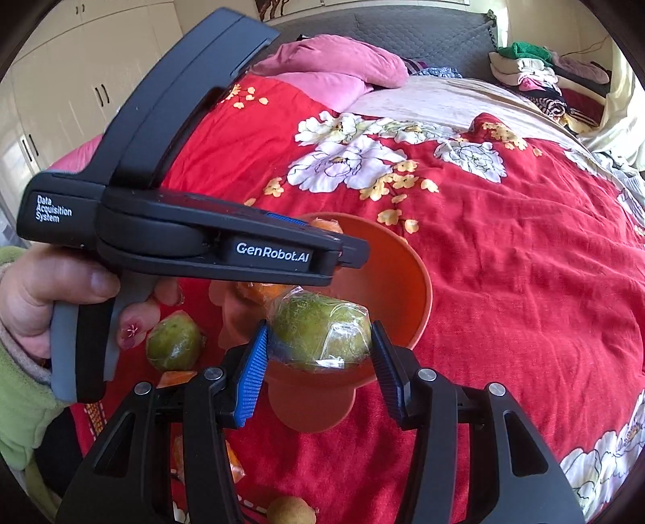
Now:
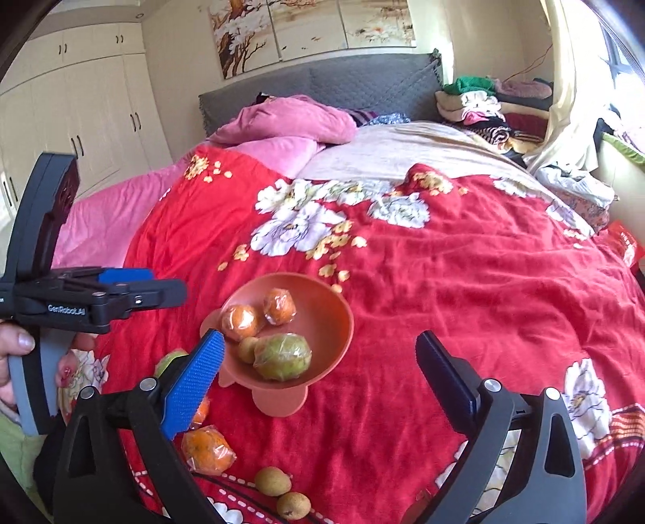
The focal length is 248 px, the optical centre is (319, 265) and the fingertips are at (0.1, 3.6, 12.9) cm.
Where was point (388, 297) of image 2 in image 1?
[471, 264]
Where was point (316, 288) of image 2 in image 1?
[379, 236]
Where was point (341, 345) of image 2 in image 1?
[413, 326]
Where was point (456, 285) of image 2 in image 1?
[550, 264]
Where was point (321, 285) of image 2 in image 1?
[387, 233]
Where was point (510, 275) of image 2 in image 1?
[600, 264]
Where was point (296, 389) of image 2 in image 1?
[340, 393]
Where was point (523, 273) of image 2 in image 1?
[609, 265]
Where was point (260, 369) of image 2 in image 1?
[288, 351]
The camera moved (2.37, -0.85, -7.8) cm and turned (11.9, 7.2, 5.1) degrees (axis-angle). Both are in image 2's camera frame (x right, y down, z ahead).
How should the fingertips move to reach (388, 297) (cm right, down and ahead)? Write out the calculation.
Same point in image 1: (471, 264)
Lens distortion: too large to triangulate
Estimated depth: about 25.3 cm
Right of the camera: about 7.3 cm
Down from the camera: about 3.4 cm
Offset = (right, down, depth) - fingertips = (7.3, 3.4, 25.3) - (0.1, 3.6, 12.9) = (7.2, -0.2, 12.4) cm
Between the fingers? no
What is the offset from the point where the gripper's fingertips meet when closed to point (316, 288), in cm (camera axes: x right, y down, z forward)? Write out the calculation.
Same point in image 1: (379, 236)
Lens distortion: small
Without the rotation = (379, 236) rotated by (-11.9, -7.2, -5.1) degrees = (346, 284)
Shift in x = 346 - 316 = 30 px
Pixels from centre = 346 - 319 = 27 px
Depth = (focal length * move right - pixels from centre * move ahead) / shift = (248 * 2.37 - 27 * (-7.8)) / 30 = (587.76 - (-210.6)) / 30 = 798.36 / 30 = 26.6 cm
Right of the camera = (x - centre x) * depth / focal length = (316 - 319) * 26.6 / 248 = -0.3 cm
Down from the camera = (y - centre y) * depth / focal length = (288 - 265) * 26.6 / 248 = 2.5 cm
Offset = (right, down, depth) - fingertips = (-0.3, 2.5, 26.6) - (0.1, 3.6, 12.9) = (-0.4, -1.1, 13.7) cm
Between the fingers? no
